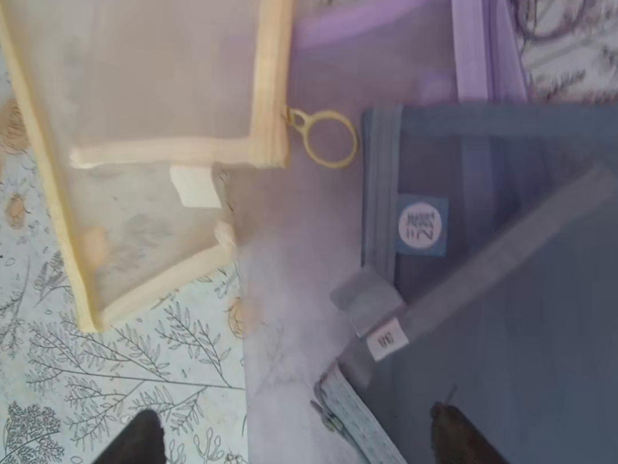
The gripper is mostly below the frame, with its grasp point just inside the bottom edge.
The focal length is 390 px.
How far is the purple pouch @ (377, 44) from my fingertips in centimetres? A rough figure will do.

around 15 centimetres

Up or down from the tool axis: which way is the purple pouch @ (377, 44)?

up

